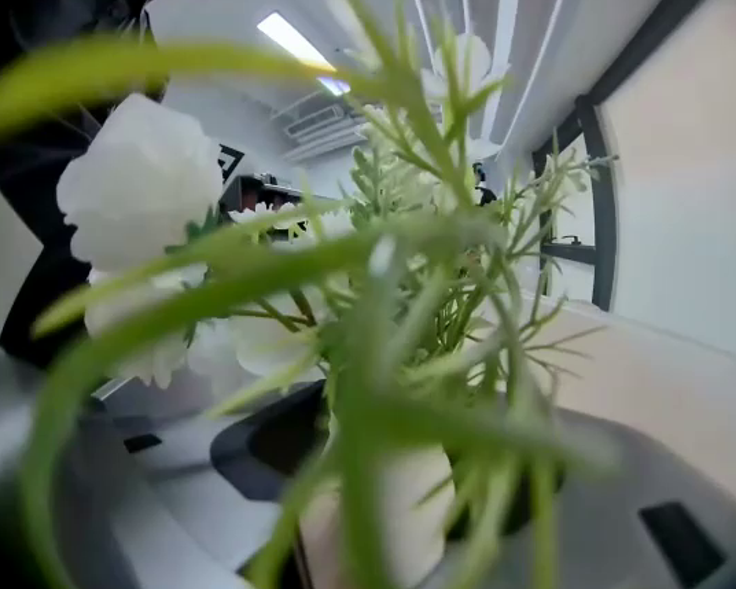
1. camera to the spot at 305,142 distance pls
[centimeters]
264.3 centimeters.
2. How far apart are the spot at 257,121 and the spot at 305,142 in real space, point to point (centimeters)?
83.7 centimeters.
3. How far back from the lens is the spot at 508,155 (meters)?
1.320 meters.
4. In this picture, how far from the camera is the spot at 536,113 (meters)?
0.726 meters.
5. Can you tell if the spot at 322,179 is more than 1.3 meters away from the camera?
Yes.
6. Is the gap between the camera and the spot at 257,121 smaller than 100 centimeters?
No.
